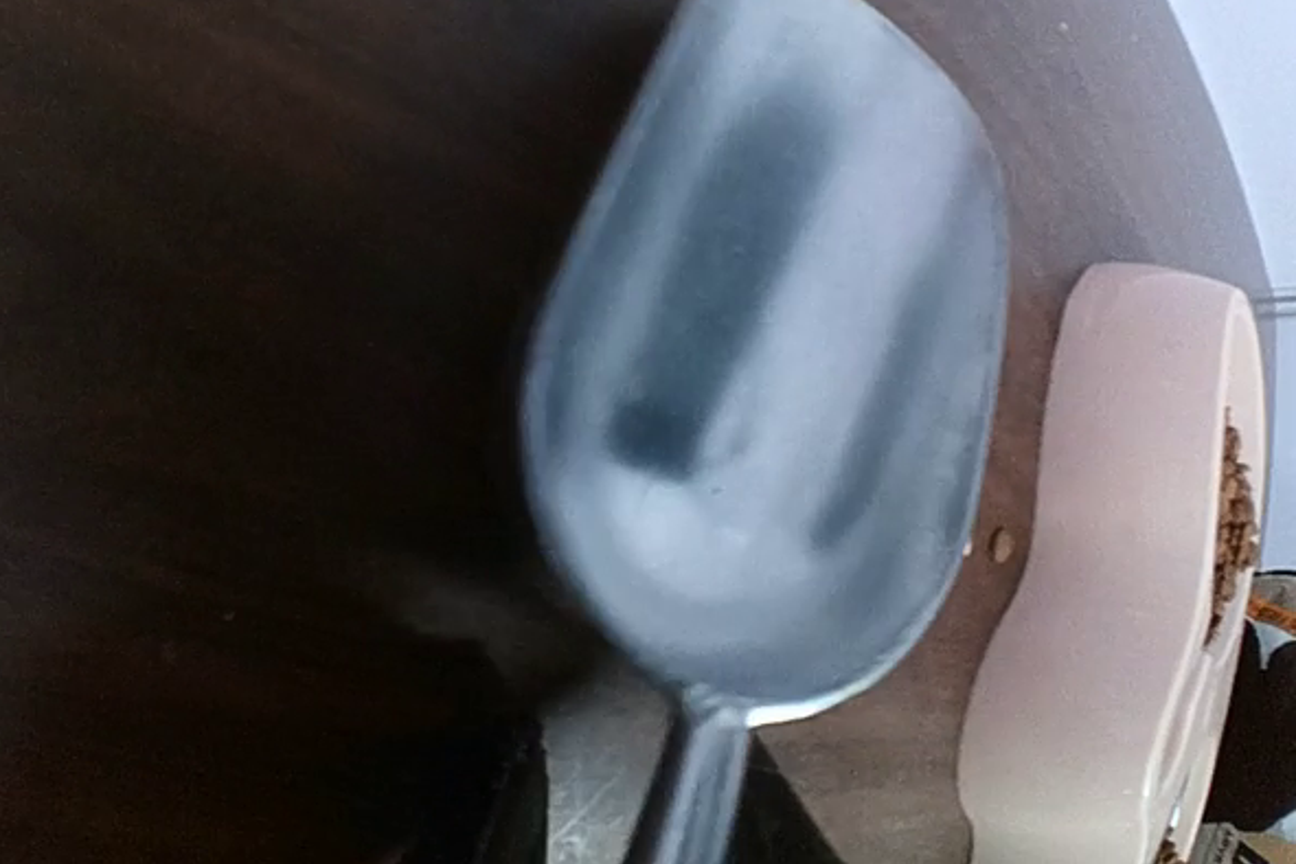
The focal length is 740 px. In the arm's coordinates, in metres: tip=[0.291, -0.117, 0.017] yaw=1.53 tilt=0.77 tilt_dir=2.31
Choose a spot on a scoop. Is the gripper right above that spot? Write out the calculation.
Scoop: pixel (792, 319)
Spot straight below the gripper: (586, 722)
Gap right in the picture ≈ 0.022 m
Gap up in the picture ≈ 0.059 m
Picture right, in the arm's axes = (cos(yaw), sin(yaw)) = (cos(1.53), sin(1.53)) = (0.041, 0.999)
Picture up, in the arm's axes = (-sin(yaw), cos(yaw)) = (-0.999, 0.041)
Move = gap right × picture right + gap up × picture up = 0.022 × (0.041, 0.999) + 0.059 × (-0.999, 0.041) = (-0.058, 0.024) m
New position = tip + move = (0.291, -0.117) + (-0.058, 0.024) = (0.233, -0.093) m
Length of the move = √((-0.058)² + 0.024²) = 0.063 m
Lined up (within 0.02 m)? 0.063 ≥ 0.02, so no
